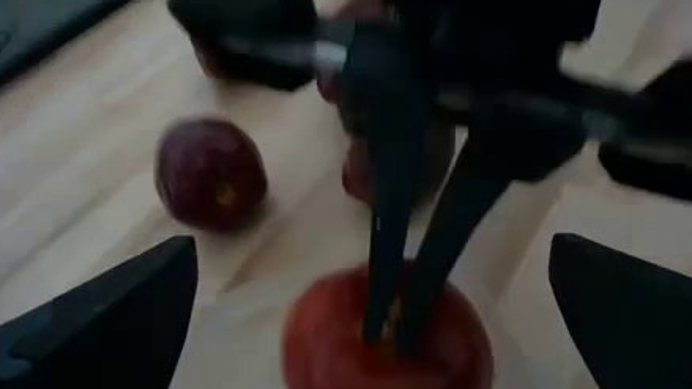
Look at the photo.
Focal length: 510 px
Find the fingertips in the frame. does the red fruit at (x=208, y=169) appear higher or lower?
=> Higher.
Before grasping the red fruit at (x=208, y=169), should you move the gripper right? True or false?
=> False.
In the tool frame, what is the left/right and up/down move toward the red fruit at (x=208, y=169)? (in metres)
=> 0.09 metres left / 0.05 metres down.
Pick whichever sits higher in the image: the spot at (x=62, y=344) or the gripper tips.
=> The gripper tips.
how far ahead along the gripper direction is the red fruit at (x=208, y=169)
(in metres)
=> 0.19 metres.
